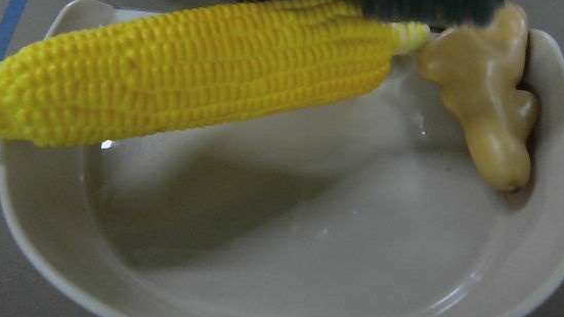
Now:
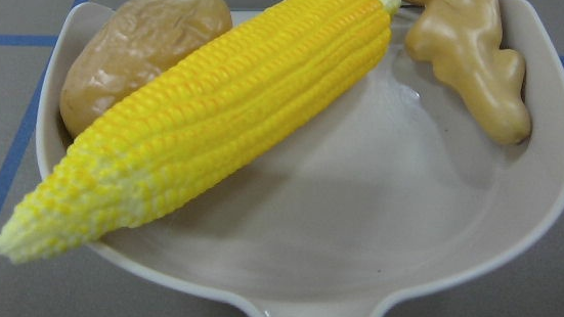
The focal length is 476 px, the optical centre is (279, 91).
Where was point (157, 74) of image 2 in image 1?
moved
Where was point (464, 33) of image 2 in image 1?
moved
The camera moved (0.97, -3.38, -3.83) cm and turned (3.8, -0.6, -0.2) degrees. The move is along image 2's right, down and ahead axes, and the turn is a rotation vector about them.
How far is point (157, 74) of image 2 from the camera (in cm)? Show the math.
In image 1: it moved, so can't triangulate
Depth by eye ≈ 19.5 cm
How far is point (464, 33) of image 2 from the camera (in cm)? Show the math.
In image 1: it moved, so can't triangulate
Depth by eye ≈ 23.0 cm
